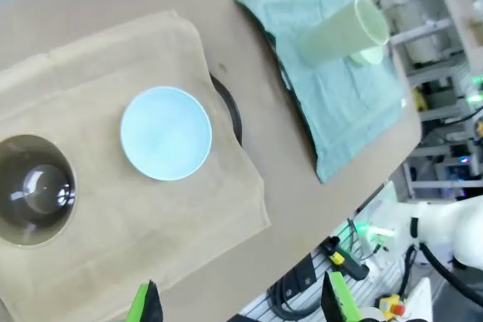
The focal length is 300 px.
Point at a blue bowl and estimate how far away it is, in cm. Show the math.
Position in the image: (165, 134)
Edge pixels: (166, 86), (166, 180)
Apparent size = 180 - 86 = 94 px
True size ≈ 11.5 cm
Depth = focal length × true size / apparent size = 300 × 11.5 / 94 = 36.7 cm
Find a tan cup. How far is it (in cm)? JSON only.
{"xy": [25, 189], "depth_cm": 30.0}
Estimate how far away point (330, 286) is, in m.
0.12
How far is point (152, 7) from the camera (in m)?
0.40
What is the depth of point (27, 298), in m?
0.31
